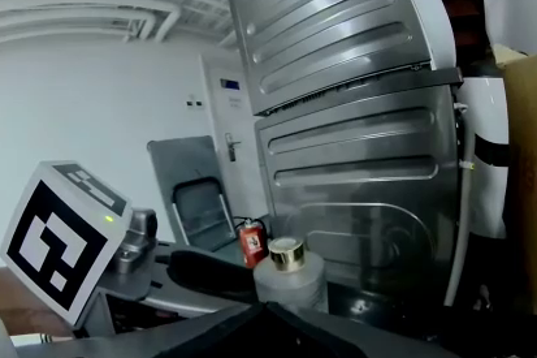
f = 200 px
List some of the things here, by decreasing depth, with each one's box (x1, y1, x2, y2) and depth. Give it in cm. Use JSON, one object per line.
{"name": "white door", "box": [200, 55, 268, 217], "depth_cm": 218.8}
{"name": "red fire extinguisher", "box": [237, 219, 268, 268], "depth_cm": 95.7}
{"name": "metal appliance panel", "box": [256, 74, 459, 297], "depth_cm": 39.4}
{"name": "clear glass bottle", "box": [254, 237, 328, 312], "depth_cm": 15.2}

